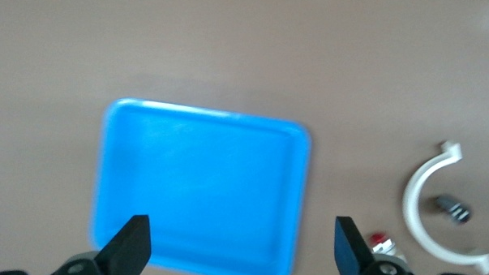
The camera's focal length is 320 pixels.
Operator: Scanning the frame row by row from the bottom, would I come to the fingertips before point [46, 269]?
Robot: No
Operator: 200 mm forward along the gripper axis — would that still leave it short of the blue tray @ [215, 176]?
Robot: Yes
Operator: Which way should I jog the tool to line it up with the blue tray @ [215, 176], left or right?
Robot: left
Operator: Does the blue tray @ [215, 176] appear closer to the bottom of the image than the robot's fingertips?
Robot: No
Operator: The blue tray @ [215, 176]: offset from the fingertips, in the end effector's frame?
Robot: Left by 67 mm, then down by 70 mm, then forward by 347 mm
